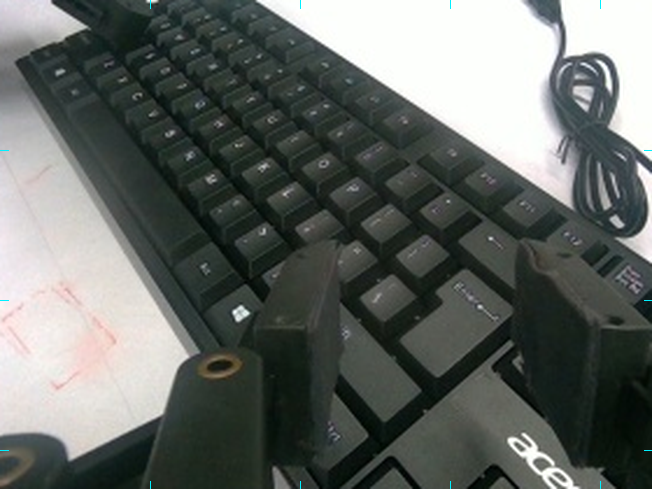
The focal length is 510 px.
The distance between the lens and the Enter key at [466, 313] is 14.9 centimeters.
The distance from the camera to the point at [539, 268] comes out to 8.5 centimeters.
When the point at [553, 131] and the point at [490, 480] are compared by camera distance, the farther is the point at [553, 131].
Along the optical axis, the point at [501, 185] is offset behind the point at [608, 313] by 11.0 centimeters.
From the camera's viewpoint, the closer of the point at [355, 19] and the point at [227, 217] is the point at [227, 217].
